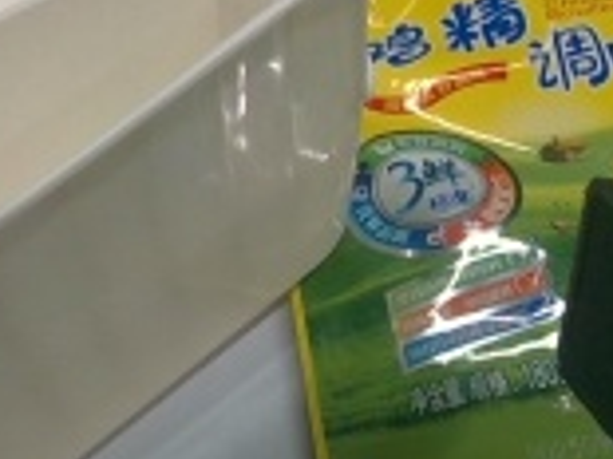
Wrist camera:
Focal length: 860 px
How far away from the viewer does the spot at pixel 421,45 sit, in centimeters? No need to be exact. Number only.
24
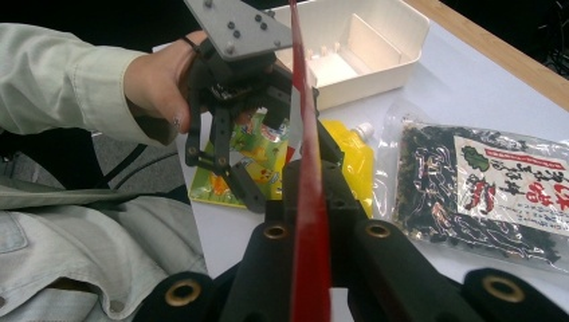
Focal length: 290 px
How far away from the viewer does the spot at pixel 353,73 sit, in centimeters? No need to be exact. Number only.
46
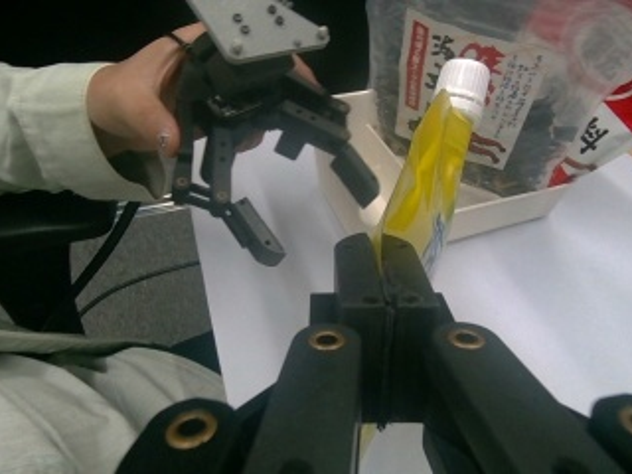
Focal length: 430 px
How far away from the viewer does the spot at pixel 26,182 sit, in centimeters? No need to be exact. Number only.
34
